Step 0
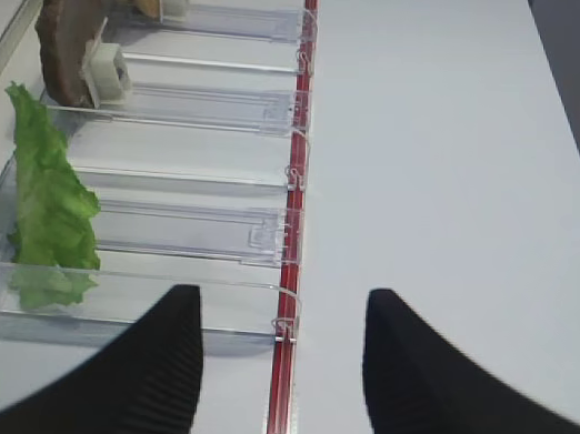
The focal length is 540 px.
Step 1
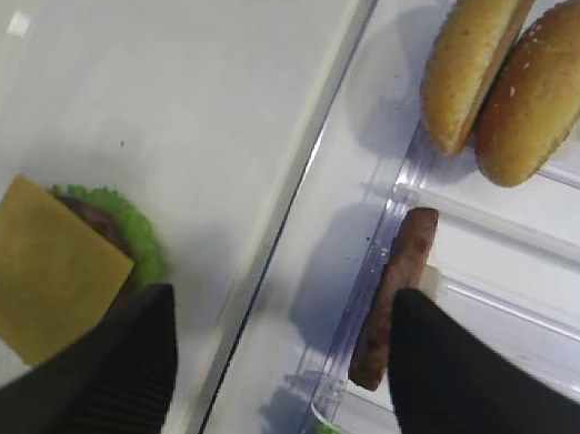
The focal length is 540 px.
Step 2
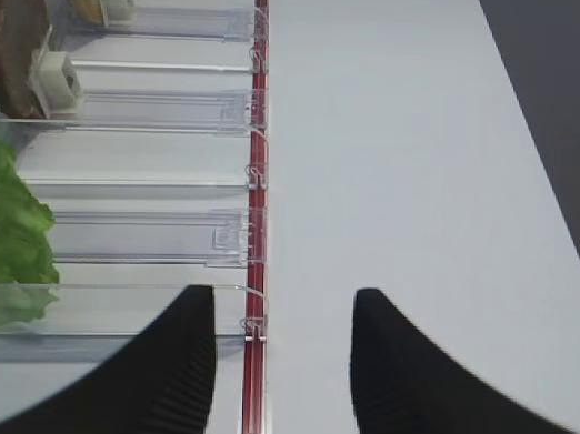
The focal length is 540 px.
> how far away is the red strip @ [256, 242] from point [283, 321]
Measured in 3D, the distance from point [283, 321] to the red strip @ [256, 242] is 55 mm.
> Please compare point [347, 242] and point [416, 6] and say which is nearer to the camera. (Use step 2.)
When point [347, 242] and point [416, 6] are compared by distance to the camera, the closer is point [347, 242].
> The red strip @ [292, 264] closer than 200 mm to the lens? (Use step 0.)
no
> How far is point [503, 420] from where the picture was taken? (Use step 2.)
Point [503, 420] lies at roughly 69 mm from the camera.
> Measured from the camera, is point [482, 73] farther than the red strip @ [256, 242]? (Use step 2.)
yes
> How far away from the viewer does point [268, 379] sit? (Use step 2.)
Seen from the camera, point [268, 379] lies at a depth of 289 mm.
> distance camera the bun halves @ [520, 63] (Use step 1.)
The depth of the bun halves @ [520, 63] is 232 mm.
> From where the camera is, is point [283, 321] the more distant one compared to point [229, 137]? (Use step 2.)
no
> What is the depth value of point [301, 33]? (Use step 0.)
Point [301, 33] lies at roughly 459 mm from the camera.
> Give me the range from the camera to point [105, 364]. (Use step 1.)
The camera sees point [105, 364] at a depth of 83 mm.
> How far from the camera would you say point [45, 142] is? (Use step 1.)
The range from the camera to point [45, 142] is 371 mm.
